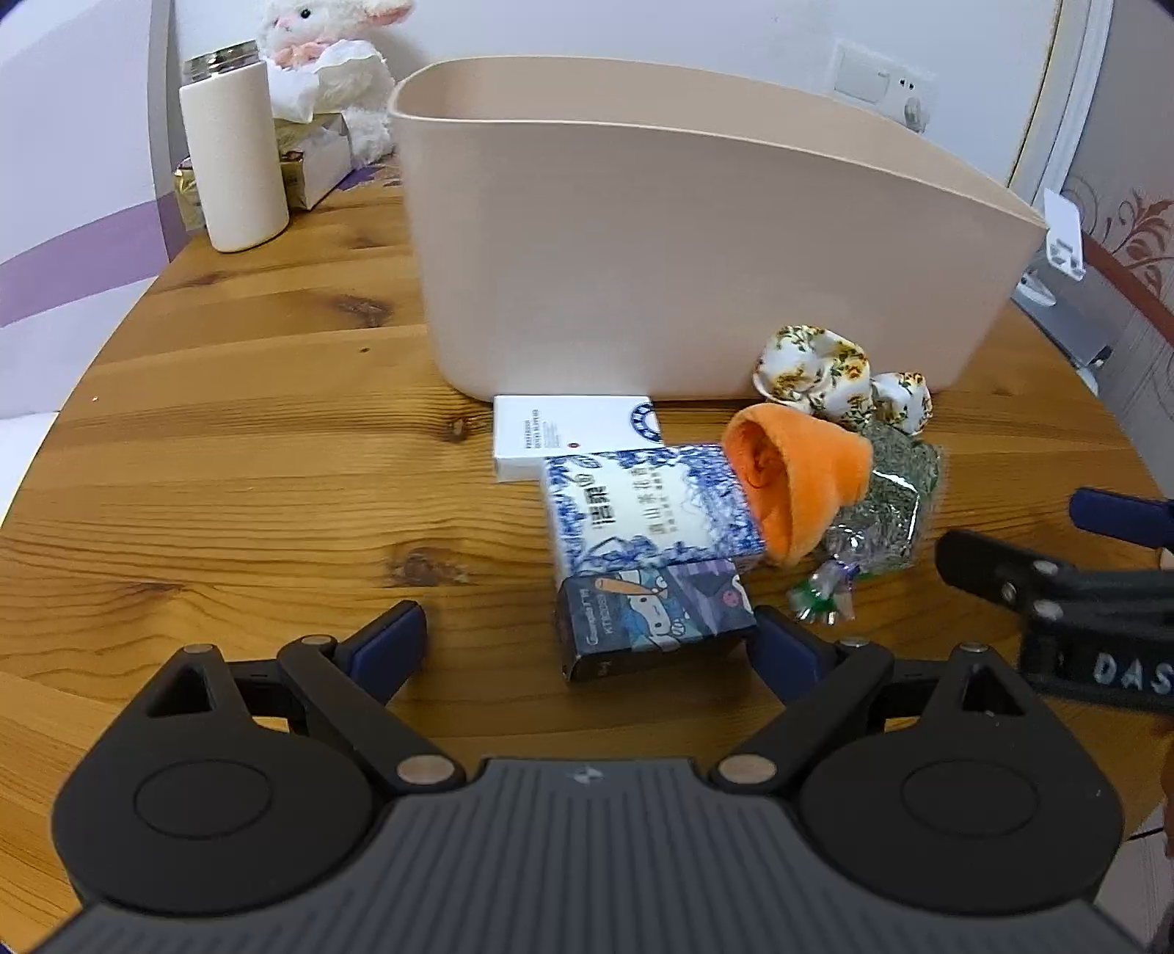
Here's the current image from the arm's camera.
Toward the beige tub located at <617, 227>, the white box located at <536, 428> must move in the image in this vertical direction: up.
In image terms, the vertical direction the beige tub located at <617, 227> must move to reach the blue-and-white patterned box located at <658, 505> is down.
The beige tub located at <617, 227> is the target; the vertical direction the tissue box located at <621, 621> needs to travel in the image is up.
